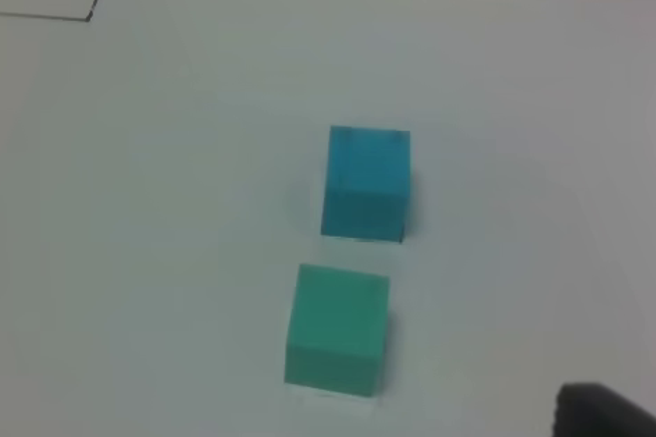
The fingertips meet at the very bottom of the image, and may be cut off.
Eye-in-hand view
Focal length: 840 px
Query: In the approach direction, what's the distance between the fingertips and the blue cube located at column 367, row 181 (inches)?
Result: 11.0
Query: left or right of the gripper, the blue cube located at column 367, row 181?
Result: right
